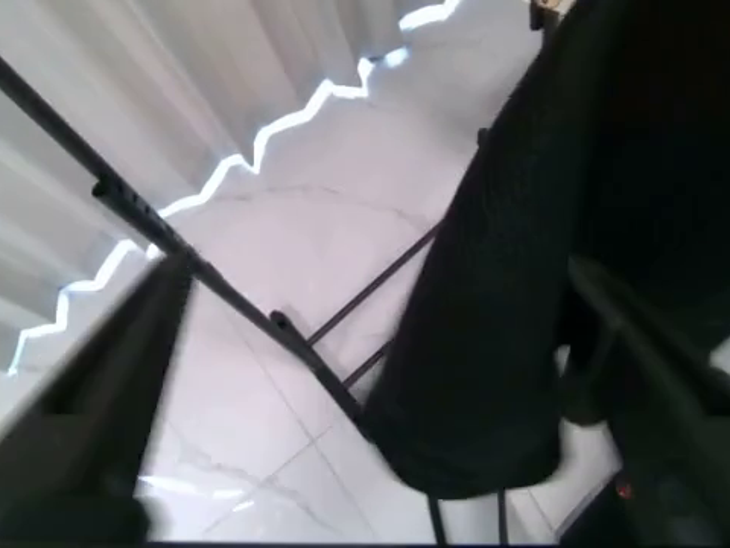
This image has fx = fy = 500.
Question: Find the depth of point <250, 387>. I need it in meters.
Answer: 1.202 meters

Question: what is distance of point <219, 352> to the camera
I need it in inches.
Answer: 49.8 inches

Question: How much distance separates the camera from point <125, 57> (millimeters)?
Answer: 1144 millimeters

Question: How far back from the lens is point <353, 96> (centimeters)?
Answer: 155.8 centimeters

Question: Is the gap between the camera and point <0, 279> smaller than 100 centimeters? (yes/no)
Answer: no

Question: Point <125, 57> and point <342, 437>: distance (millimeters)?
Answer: 1030 millimeters

